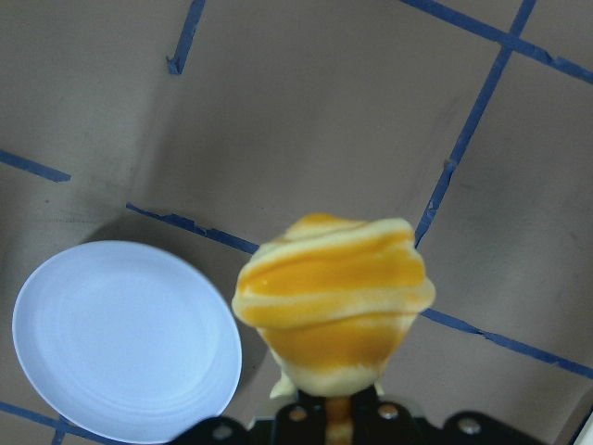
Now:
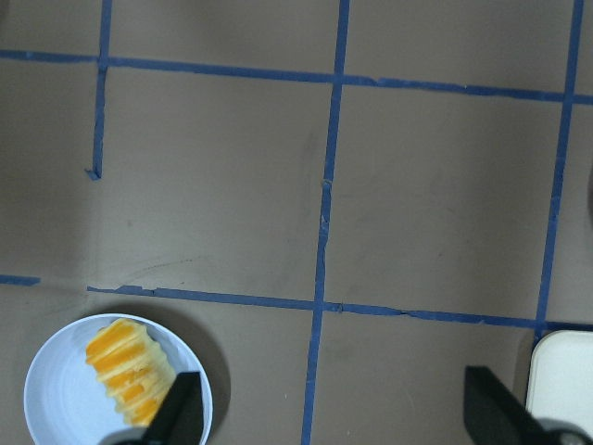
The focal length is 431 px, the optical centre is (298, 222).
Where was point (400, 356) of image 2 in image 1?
[458, 375]
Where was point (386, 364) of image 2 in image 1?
[441, 380]
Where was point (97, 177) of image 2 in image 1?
[177, 72]
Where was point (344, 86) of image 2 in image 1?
[514, 53]
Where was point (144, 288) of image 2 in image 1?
[196, 225]
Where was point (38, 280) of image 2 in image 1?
[67, 177]
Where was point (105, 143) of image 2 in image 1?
[198, 30]
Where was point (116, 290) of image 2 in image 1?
[161, 217]
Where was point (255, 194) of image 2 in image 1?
[363, 152]
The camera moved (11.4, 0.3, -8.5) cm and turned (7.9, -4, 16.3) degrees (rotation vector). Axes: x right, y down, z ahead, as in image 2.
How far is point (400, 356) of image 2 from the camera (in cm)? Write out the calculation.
Same point in image 1: (458, 375)
Lens distortion: small
Corrected for the turn = (458, 375) rotated by (-7.9, 4, -16.3) degrees = (552, 390)
Disparity in x = 552 - 400 = 152 px
Pixels from centre = 552 - 298 = 254 px
Depth = (focal length × move right - pixels from centre × move ahead) / disparity = (431 × 11.4 - 254 × (-8.5)) / 152 = (4913.4 - (-2159)) / 152 = 7072.4 / 152 = 46.5 cm
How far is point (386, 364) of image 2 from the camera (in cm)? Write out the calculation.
Same point in image 1: (441, 380)
Lens distortion: small
Corrected for the turn = (441, 380) rotated by (-7.9, 4, -16.3) degrees = (536, 400)
Disparity in x = 536 - 386 = 150 px
Pixels from centre = 536 - 298 = 238 px
Depth = (focal length × move right - pixels from centre × move ahead) / disparity = (431 × 11.4 - 238 × (-8.5)) / 150 = (4913.4 - (-2023)) / 150 = 6936.4 / 150 = 46.2 cm
